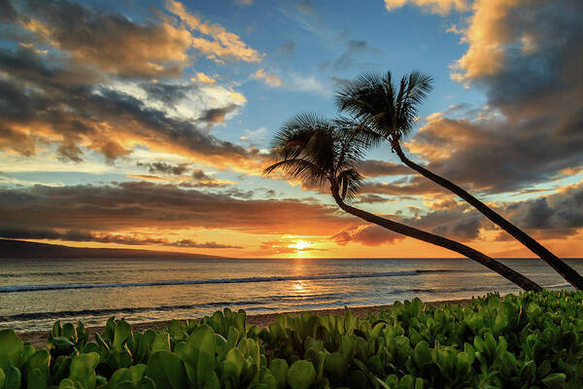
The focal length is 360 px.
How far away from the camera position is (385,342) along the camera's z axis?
1.68 meters

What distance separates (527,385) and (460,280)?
4250 cm

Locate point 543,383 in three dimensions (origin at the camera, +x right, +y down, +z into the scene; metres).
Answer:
(1.06, 0.79, 1.50)

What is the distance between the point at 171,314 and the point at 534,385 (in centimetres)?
1643

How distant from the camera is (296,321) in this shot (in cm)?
184

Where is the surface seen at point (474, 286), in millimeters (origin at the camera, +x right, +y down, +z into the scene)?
(16389, 8216, 31984)

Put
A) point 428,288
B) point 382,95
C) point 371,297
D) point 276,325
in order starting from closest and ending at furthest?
point 276,325 → point 382,95 → point 371,297 → point 428,288

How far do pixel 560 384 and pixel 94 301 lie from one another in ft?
75.2

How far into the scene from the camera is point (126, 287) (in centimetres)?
2775

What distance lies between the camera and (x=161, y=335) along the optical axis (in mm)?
1162

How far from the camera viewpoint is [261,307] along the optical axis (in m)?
18.5

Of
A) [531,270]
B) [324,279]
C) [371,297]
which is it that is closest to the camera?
[371,297]

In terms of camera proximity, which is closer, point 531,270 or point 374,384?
point 374,384

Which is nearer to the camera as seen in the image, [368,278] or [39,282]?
[39,282]

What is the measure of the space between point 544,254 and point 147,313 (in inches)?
612

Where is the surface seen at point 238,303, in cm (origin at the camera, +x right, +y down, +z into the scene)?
(-291, 600, 1962)

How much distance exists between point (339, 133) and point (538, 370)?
11.2m

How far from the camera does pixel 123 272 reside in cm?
4497

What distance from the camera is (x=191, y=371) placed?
942mm

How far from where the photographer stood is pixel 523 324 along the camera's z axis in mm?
2412

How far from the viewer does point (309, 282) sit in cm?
3488

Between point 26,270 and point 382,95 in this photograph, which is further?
point 26,270

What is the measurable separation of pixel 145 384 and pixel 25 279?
1712 inches
